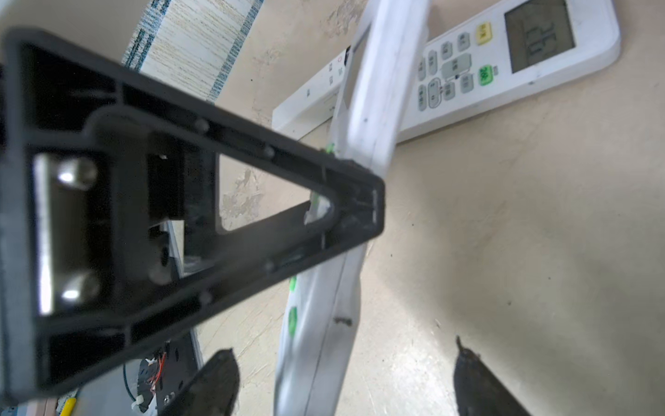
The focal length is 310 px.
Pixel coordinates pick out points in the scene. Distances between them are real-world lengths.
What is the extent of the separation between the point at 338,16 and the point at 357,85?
0.273 meters

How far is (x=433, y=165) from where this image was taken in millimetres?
191

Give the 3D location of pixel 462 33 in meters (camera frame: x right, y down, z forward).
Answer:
(0.076, -0.096, 0.176)

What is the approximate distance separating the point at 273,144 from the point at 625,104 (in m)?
0.153

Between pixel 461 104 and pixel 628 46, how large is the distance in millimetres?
72

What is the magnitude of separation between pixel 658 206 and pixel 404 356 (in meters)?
0.129

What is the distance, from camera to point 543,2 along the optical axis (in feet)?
0.485

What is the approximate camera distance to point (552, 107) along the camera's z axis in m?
0.149

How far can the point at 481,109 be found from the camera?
0.168 meters

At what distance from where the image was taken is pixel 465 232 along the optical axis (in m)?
0.166

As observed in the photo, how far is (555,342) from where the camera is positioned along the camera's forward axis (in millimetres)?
129

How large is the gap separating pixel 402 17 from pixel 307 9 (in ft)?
1.112

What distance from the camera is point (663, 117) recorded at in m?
0.119

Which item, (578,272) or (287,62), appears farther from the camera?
(287,62)

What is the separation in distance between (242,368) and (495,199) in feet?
0.791

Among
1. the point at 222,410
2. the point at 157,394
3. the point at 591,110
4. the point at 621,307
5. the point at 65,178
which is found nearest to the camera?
the point at 65,178

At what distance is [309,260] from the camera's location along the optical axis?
3.16 inches

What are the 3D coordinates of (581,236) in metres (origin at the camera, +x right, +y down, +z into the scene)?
(0.106, 0.011, 0.130)

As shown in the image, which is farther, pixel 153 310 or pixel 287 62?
pixel 287 62

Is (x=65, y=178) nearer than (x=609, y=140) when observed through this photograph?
Yes

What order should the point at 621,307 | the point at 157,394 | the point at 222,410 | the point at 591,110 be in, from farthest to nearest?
1. the point at 157,394
2. the point at 591,110
3. the point at 621,307
4. the point at 222,410

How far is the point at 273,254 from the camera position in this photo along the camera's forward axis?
7.9 centimetres

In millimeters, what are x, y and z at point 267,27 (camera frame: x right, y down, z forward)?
(-93, -243, 441)
